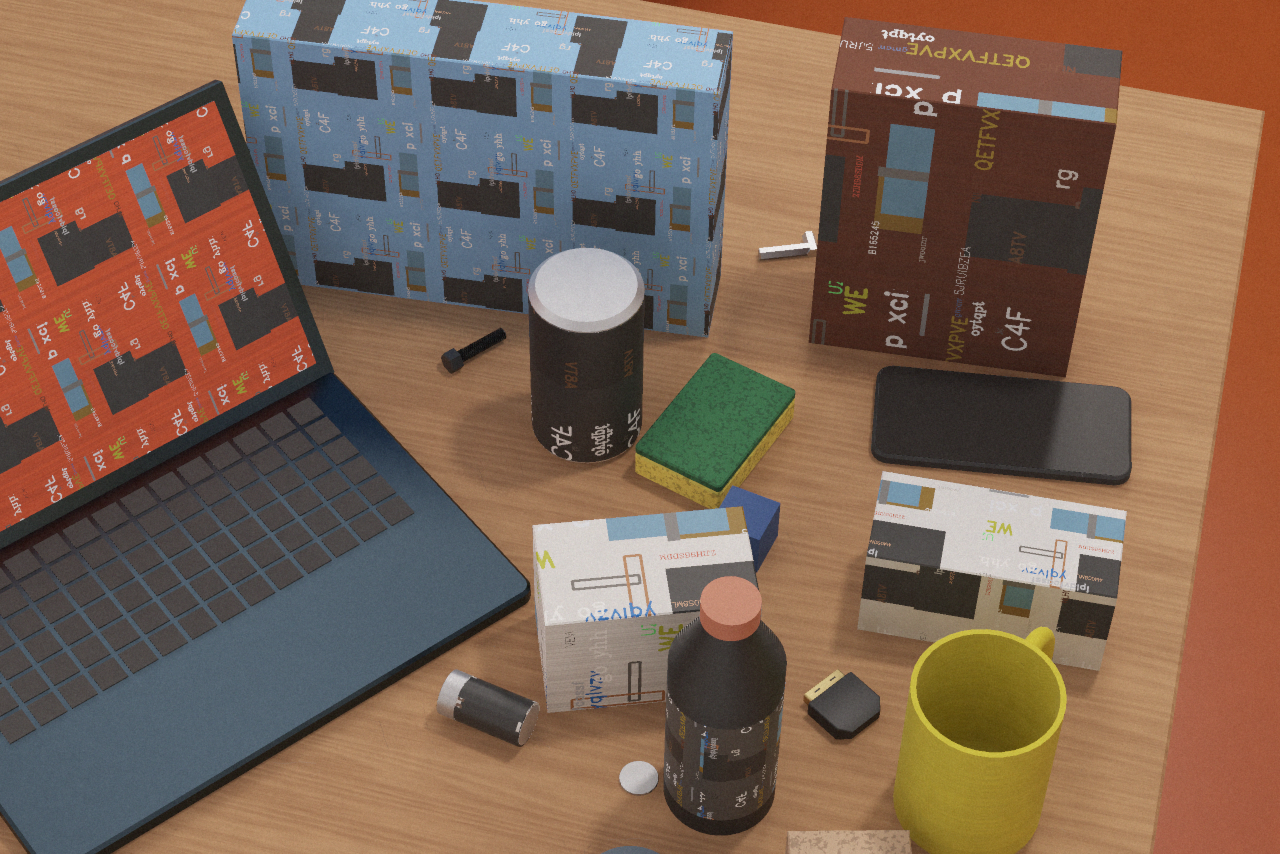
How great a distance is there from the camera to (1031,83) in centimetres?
146.8

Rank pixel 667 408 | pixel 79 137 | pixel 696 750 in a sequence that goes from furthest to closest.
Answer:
pixel 79 137, pixel 667 408, pixel 696 750

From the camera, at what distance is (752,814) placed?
4.540 ft

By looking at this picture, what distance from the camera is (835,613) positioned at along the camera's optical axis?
1487 mm

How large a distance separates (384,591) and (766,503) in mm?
223

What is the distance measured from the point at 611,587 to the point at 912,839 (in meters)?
0.208

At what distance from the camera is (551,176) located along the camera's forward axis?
154.1 centimetres

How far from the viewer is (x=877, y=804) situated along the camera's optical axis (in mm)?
1404

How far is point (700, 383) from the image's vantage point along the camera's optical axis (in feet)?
5.138

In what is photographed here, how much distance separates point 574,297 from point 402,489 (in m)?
0.157

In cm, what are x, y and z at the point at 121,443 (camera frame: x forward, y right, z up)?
(152.1, -30.0, -1.0)

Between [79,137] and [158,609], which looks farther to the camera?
[79,137]

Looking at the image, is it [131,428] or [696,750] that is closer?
[696,750]

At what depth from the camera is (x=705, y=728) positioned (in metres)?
1.318

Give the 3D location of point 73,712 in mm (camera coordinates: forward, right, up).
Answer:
(1422, -307, -155)

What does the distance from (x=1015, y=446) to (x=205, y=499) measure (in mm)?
477

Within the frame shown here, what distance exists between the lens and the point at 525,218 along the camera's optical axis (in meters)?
1.571
